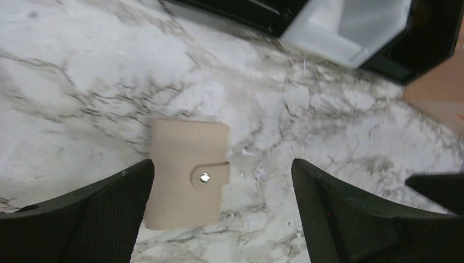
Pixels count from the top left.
Input: How far away along the pointing direction is the tan card holder at (189, 142) from the gripper fingertips? Write numbers in words.
Output: sixty-two millimetres
Input: Given the gripper's current pointing direction, how far ahead of the fingertips is the tan strap? Write numbers in words.
Output: forty-five millimetres
Input: The gripper needs to line up with the tan card holder at (189, 142); what side-to-side move does that take? Write numbers in words.
Output: thirty-seven millimetres left
Input: Lateral offset, tool tip to the tan strap? Write numbers in words.
Output: ten millimetres left
